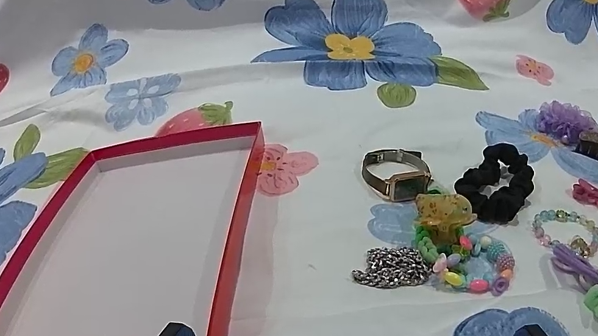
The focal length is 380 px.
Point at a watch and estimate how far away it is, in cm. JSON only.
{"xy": [403, 186], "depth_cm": 30.7}
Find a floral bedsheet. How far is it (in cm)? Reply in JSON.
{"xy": [444, 16], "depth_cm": 58.2}
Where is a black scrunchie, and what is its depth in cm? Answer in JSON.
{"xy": [498, 208], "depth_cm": 28.7}
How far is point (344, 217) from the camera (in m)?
0.293
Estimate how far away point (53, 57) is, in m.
0.435
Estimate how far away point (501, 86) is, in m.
0.511
